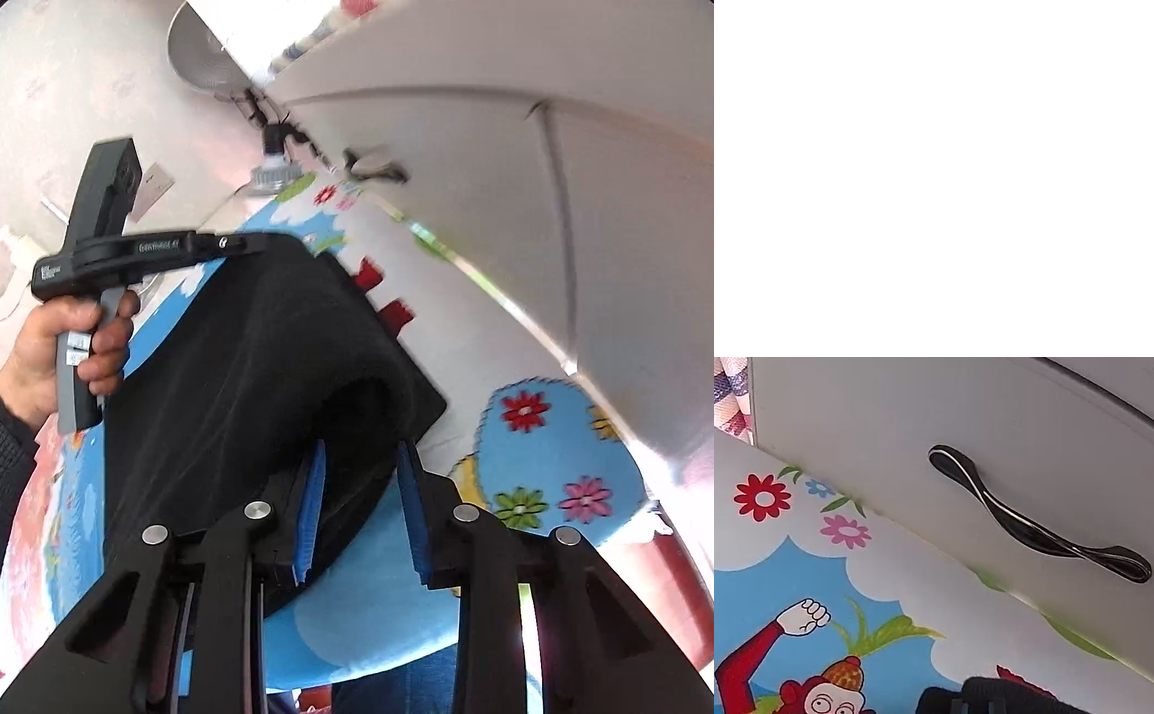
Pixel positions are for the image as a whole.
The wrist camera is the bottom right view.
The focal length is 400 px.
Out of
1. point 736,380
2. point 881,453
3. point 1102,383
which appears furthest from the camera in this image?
point 736,380

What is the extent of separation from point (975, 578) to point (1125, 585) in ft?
0.28

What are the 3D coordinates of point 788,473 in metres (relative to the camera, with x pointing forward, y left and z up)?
(0.253, 0.097, 0.044)

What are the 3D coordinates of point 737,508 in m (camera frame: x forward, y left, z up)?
(0.226, 0.121, 0.022)

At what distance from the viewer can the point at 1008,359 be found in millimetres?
159

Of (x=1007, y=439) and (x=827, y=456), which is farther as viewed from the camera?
(x=827, y=456)

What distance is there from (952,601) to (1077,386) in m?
0.13

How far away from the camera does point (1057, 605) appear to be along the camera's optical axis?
0.735ft

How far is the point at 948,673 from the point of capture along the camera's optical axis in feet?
0.61

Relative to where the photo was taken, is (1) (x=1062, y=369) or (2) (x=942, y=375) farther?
(2) (x=942, y=375)

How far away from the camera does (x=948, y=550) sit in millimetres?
238

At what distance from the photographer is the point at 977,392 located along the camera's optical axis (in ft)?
0.58

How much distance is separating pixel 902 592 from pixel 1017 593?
0.225ft

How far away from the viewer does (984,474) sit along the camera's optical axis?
0.652 ft

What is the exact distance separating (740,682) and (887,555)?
10.6 centimetres

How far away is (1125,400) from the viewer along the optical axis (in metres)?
0.14

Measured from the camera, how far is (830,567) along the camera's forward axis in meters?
0.21
